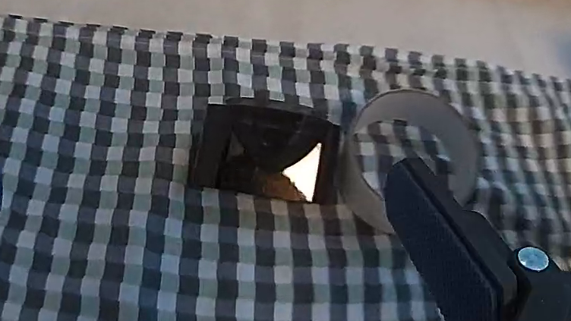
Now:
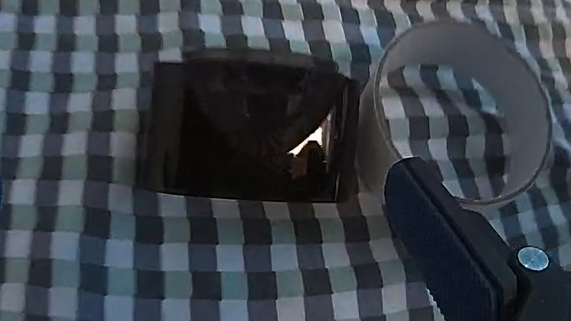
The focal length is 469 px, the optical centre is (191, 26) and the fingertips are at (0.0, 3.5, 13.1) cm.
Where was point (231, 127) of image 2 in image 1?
[254, 150]
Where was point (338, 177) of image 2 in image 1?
[324, 189]
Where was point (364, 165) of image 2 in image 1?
[342, 185]
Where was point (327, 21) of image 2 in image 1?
[327, 85]
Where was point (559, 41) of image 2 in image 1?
[511, 109]
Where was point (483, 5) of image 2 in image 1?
[450, 79]
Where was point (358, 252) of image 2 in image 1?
[334, 248]
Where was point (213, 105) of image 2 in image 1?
[243, 134]
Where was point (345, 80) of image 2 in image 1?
[332, 125]
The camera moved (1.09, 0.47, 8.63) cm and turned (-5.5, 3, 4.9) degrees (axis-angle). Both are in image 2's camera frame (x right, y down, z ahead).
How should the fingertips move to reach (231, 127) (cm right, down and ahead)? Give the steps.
In image 1: (254, 150)
Lens distortion: too large to triangulate
Depth ~ 14.3 cm
Right of the camera = (x - centre x) * depth / focal length = (231 - 191) * 14.3 / 469 = 1.2 cm
Down from the camera = (y - centre y) * depth / focal length = (127 - 26) * 14.3 / 469 = 3.1 cm
From the fingertips = (right, down, depth) - fingertips = (1.2, 3.1, 14.3) - (0.0, 3.5, 13.1) = (1.2, -0.4, 1.2) cm
Is that point where the fingertips would close? maybe
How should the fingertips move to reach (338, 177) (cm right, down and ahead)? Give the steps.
In image 1: (324, 189)
Lens distortion: too large to triangulate
Depth ~ 14.6 cm
Right of the camera ~ 4.9 cm
Down from the camera ~ 5.0 cm
From the fingertips = (right, down, depth) - fingertips = (4.9, 5.0, 14.6) - (0.0, 3.5, 13.1) = (4.9, 1.5, 1.5) cm
Is that point where the fingertips would close? no
